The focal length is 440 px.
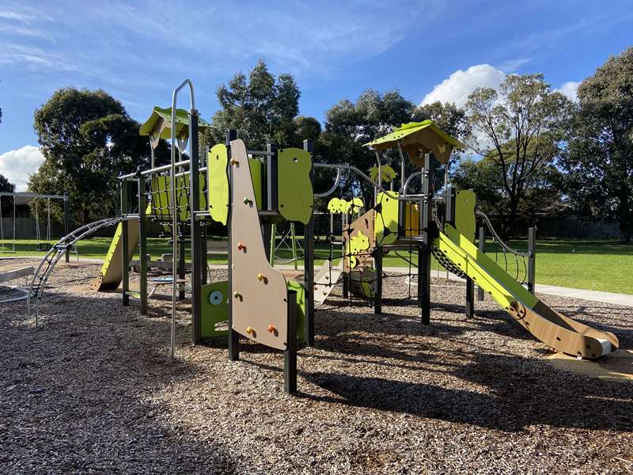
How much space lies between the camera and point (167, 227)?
7.94 meters

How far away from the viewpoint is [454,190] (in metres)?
7.66

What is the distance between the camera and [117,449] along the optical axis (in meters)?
3.05

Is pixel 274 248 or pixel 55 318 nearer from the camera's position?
pixel 55 318

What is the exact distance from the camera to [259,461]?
291cm

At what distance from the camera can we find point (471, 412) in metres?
3.72

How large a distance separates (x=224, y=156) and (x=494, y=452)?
12.5 ft

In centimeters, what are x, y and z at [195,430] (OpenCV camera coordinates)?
(-94, 148, 337)

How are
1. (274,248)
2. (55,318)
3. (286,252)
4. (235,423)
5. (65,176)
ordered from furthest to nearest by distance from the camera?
(65,176) → (286,252) → (274,248) → (55,318) → (235,423)

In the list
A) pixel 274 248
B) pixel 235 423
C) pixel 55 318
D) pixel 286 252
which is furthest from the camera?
pixel 286 252

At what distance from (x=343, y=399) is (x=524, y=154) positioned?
37238 millimetres

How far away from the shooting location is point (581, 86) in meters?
36.2

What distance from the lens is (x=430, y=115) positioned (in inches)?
1364

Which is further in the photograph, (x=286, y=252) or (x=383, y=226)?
(x=286, y=252)

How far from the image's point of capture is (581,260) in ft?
65.3

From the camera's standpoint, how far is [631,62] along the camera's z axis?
1341 inches

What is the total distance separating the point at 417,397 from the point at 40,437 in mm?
3104

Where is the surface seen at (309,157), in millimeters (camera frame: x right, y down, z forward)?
(-77, -912, 5016)

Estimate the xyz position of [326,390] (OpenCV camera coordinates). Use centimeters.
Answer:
(10, 149, 426)

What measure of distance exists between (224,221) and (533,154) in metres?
37.6

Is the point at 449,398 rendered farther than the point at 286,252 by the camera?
No

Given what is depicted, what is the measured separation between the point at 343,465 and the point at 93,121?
35.8 metres

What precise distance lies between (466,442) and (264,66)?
29.2 m
